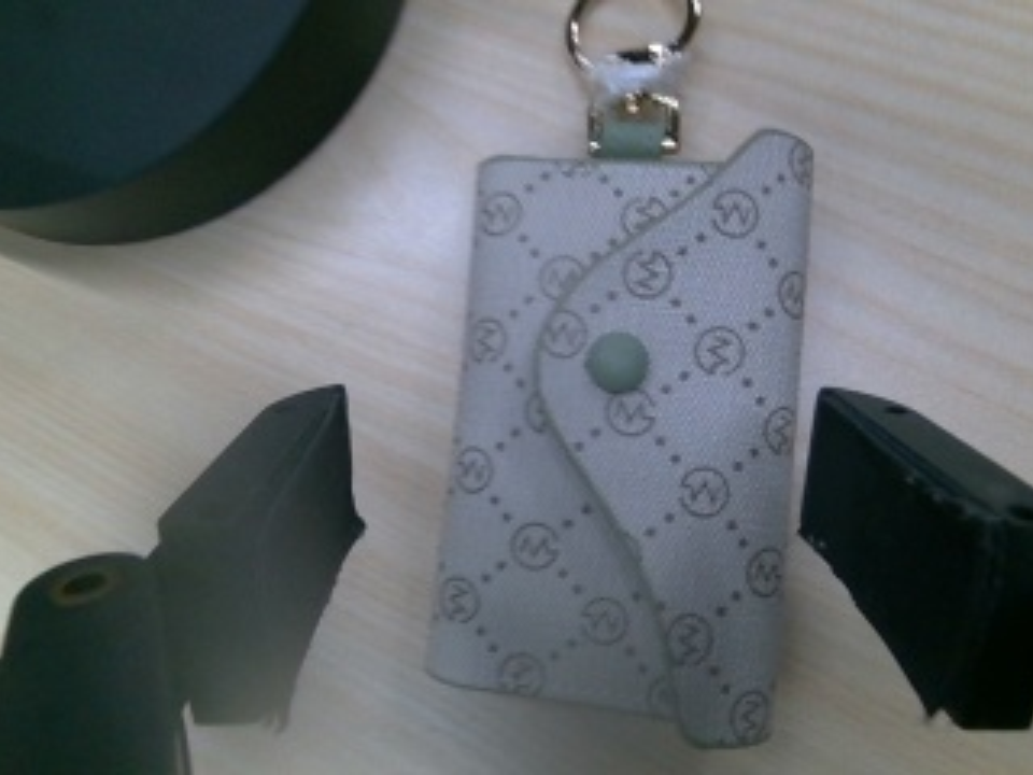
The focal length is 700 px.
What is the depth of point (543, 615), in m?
0.126
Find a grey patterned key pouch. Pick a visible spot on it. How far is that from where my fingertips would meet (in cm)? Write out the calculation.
Where the fingertips would meet: at (570, 427), depth: about 11.2 cm
Grey patterned key pouch: at (631, 450), depth: about 11.9 cm
Forward = object depth - fingertip depth = 11.9 - 11.2 = 0.7 cm
Right of the fingertips: about 1.1 cm
Down from the fingertips: about 0.4 cm
Total distance = sqrt(forward^2 + right^2 + down^2) = sqrt(0.7^2 + 1.1^2 + 0.4^2) = 1.4 cm
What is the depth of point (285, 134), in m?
0.148
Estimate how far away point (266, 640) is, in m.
0.069
